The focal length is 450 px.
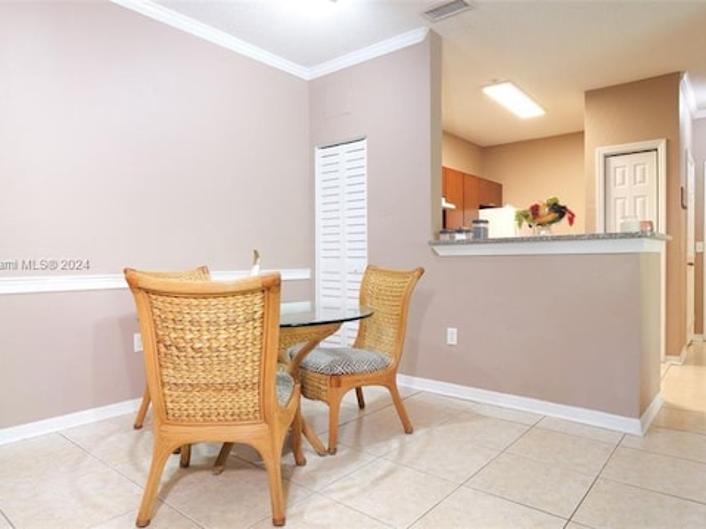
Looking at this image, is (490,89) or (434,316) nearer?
(434,316)

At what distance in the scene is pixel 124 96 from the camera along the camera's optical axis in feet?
9.25

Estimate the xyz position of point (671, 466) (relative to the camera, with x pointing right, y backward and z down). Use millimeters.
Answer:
(1428, -1972, 905)

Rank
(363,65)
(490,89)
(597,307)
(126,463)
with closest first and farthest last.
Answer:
(126,463), (597,307), (363,65), (490,89)

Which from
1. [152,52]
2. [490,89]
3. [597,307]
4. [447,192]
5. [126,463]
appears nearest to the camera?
[126,463]

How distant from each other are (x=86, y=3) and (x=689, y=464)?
12.9ft

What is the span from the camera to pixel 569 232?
5671 mm

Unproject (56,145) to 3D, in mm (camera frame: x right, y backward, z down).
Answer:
(-1634, -2553, -660)

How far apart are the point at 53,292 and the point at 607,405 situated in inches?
122

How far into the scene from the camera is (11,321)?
2.40 m

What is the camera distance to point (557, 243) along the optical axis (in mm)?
2608

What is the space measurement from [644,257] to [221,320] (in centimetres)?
223

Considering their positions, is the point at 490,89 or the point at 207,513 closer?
the point at 207,513

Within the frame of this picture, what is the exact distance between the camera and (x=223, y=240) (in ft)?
10.9

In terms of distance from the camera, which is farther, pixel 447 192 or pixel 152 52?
pixel 447 192

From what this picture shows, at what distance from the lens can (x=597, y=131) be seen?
13.7 feet

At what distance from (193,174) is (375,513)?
2.45 m

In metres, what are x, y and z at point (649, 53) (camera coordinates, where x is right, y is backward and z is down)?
(2.32, -3.45, -1.65)

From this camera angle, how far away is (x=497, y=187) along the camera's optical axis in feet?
20.8

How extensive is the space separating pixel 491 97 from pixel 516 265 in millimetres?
2474

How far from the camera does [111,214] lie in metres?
2.76

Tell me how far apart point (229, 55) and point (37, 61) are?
1.25 metres

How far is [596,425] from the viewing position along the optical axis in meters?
2.47
